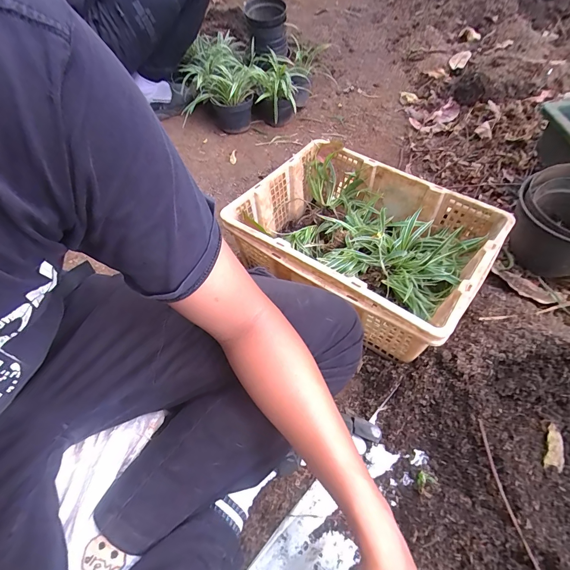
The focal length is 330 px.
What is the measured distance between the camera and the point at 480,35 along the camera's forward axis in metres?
1.23

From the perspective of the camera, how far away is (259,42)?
108.9 cm

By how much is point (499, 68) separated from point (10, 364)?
1.49m

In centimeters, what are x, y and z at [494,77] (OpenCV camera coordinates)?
(72.4, -71.5, 113.1)

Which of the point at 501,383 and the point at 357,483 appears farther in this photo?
the point at 501,383

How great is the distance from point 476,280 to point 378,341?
20.2cm

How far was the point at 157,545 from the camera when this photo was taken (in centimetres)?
38.3

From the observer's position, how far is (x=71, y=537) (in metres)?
0.39

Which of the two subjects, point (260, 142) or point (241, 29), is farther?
point (241, 29)

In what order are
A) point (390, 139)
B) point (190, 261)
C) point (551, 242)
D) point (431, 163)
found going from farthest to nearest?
point (390, 139), point (431, 163), point (551, 242), point (190, 261)

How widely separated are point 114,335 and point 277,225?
19.70 inches

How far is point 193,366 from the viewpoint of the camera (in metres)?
0.42

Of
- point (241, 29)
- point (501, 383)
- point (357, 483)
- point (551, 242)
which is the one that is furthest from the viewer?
point (241, 29)

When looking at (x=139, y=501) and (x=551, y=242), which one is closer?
(x=139, y=501)

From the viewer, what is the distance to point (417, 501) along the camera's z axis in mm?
513

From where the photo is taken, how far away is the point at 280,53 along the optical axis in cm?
113.9

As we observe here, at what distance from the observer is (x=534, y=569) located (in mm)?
434

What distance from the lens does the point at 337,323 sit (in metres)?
0.45

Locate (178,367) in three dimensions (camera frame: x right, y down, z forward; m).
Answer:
(-0.137, 0.105, 0.419)

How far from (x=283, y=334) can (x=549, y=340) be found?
478 mm

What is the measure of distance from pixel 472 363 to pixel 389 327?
0.15 m

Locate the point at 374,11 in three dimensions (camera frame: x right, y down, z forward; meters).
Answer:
(0.417, -1.270, 1.520)

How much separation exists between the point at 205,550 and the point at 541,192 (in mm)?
897
